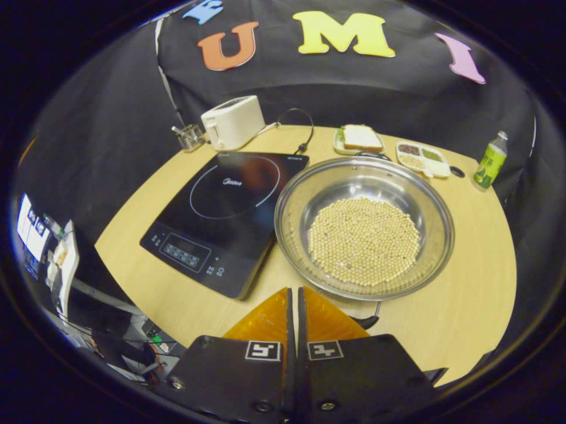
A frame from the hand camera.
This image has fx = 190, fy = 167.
For this image, determine the depth of point column 318, row 154. about 20.0 inches
What's the range from the camera to point column 264, row 141? about 24.0 inches
How much distance separates the camera from point column 398, row 153? about 17.3 inches
How far away does point column 357, row 310 sit from the point where this was shot? about 8.8 inches
